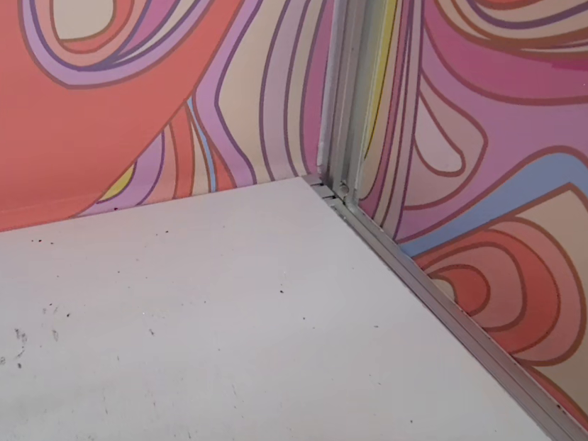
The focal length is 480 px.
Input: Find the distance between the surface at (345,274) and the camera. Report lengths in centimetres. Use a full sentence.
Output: Relative to the camera, the surface at (345,274) sits at a depth of 41 cm.
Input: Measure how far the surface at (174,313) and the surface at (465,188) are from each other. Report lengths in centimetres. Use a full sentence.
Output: The actual distance between the surface at (174,313) and the surface at (465,188) is close to 26 cm.
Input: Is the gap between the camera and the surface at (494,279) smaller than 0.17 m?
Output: No
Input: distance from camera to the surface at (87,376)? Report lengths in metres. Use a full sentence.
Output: The camera sees the surface at (87,376) at a depth of 0.30 m.
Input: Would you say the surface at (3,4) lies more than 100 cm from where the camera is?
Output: No
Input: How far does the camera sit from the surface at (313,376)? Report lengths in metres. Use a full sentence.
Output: Seen from the camera, the surface at (313,376) lies at a depth of 0.32 m.
